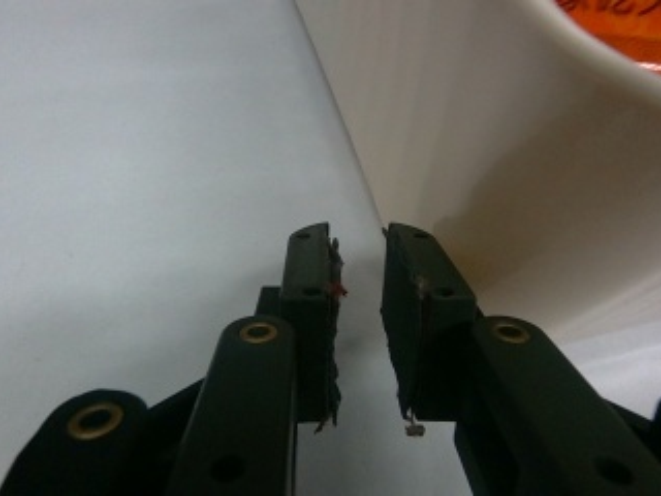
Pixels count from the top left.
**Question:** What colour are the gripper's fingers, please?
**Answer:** Black

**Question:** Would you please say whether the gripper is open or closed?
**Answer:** The gripper is partly open, with a gap between its fingers.

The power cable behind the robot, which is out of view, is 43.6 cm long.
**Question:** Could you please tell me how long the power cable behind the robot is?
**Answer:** 43.6 cm

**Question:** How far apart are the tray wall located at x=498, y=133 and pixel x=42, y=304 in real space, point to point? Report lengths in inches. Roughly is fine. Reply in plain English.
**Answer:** The vector from the tray wall located at x=498, y=133 to pixel x=42, y=304 has a length of 5 inches.

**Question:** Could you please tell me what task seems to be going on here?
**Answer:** Possibly moving items into or out of a container

